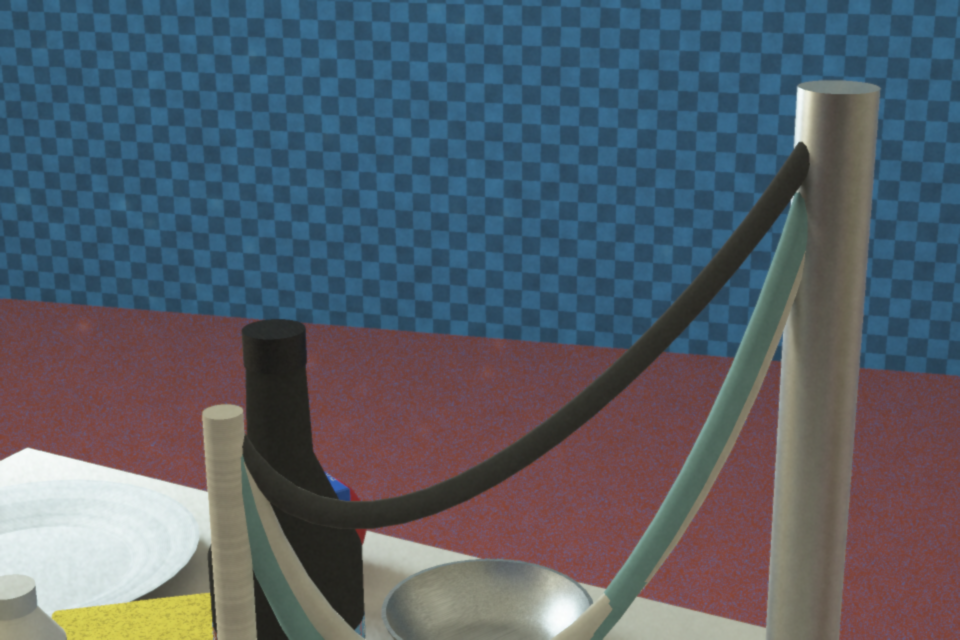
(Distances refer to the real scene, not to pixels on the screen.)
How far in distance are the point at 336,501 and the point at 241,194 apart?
12.862 feet

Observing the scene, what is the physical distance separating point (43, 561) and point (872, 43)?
3.04 m

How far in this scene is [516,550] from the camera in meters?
3.04

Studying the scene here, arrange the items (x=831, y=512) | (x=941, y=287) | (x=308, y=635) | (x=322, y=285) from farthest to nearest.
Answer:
(x=322, y=285)
(x=941, y=287)
(x=831, y=512)
(x=308, y=635)

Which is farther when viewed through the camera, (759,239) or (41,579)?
(41,579)

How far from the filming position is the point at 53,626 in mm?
874

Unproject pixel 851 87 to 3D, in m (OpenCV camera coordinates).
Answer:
(0.123, -0.077, 0.507)

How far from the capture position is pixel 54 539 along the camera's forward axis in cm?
117.6

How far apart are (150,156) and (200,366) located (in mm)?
690

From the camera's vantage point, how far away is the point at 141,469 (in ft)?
11.25

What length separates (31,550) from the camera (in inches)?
45.62

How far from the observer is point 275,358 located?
711mm

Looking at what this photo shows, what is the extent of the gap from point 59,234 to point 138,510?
348.4 cm

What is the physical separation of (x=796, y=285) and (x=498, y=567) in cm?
58.9

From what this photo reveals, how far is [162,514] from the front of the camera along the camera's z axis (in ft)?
3.90

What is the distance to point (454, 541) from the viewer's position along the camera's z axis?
10.105 ft

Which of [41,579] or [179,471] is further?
[179,471]

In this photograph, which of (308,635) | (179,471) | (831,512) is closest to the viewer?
(308,635)

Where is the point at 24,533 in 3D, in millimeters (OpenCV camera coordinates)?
(-352, 165, 1186)

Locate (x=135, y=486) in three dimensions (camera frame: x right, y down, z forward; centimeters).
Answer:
(-27.5, 13.3, 122.7)

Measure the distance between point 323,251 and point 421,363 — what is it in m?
0.48

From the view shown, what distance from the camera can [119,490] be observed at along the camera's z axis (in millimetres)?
1225

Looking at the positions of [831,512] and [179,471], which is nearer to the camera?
[831,512]
